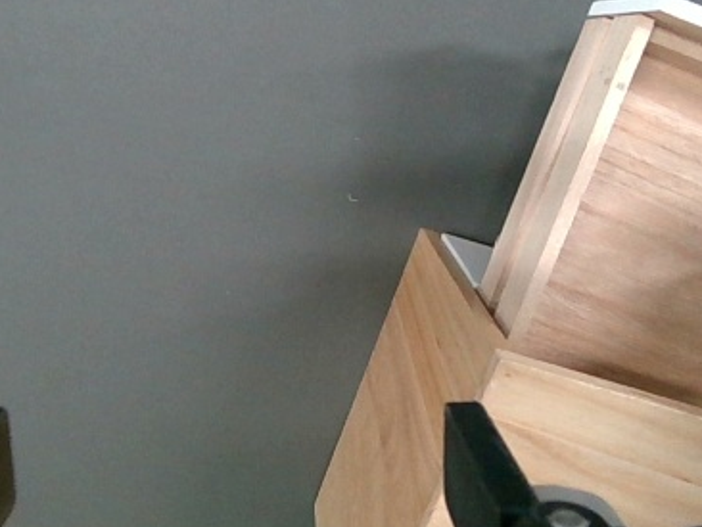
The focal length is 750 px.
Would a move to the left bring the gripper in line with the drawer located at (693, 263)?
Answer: No.
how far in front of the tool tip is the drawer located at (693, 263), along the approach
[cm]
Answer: 27.5 centimetres.
